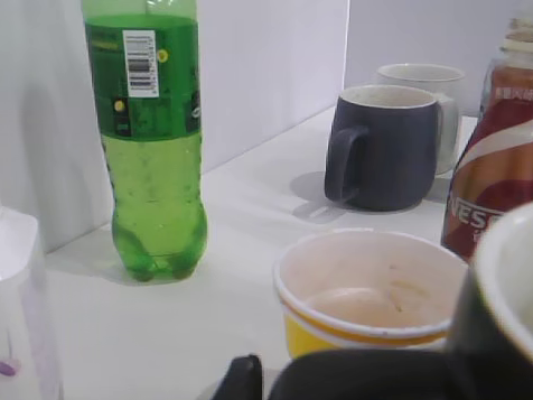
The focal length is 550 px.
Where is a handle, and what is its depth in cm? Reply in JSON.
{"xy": [337, 189], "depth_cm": 41.5}
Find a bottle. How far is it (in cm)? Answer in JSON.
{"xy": [141, 42], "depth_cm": 28.3}
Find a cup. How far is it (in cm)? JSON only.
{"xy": [437, 78], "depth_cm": 53.5}
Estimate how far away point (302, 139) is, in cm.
63.1
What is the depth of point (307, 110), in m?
0.706
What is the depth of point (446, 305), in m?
0.203
